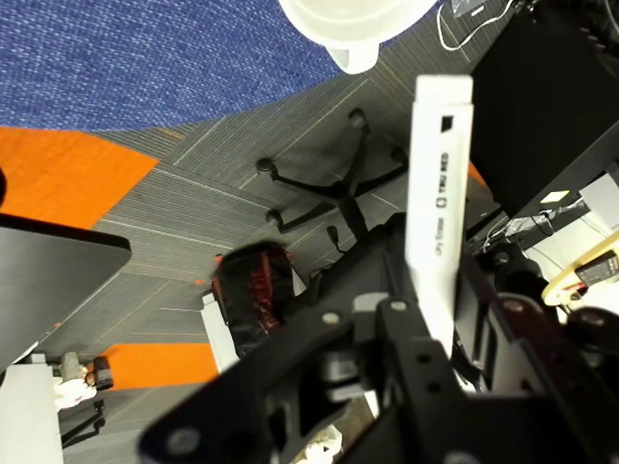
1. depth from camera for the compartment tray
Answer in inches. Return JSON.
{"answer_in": null}
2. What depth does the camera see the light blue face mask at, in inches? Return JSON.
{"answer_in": null}
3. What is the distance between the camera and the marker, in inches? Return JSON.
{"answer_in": 5.7}
